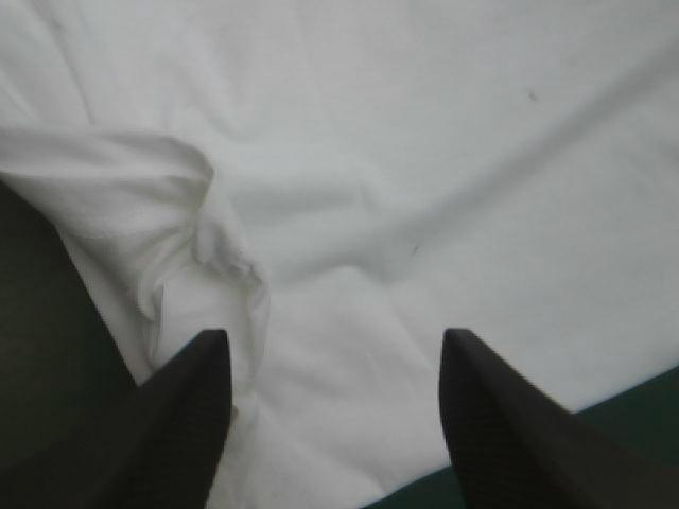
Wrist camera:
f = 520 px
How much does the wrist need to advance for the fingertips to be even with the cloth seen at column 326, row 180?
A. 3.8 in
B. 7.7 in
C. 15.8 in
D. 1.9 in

A

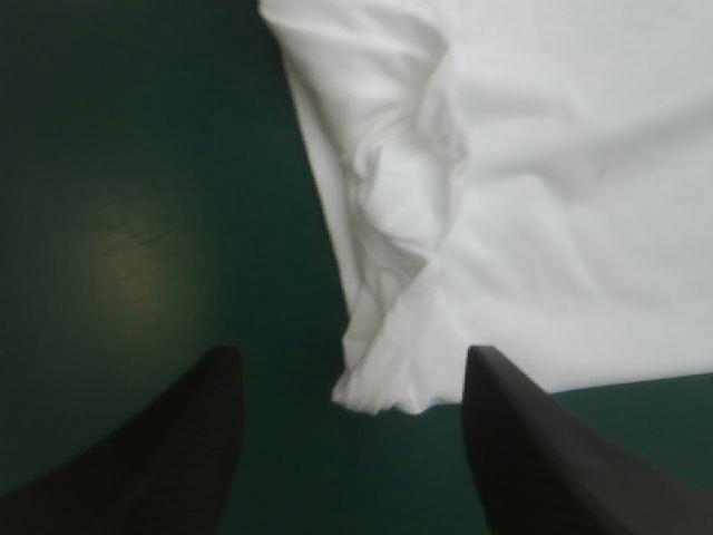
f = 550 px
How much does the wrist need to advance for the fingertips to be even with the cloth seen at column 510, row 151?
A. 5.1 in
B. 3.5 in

A

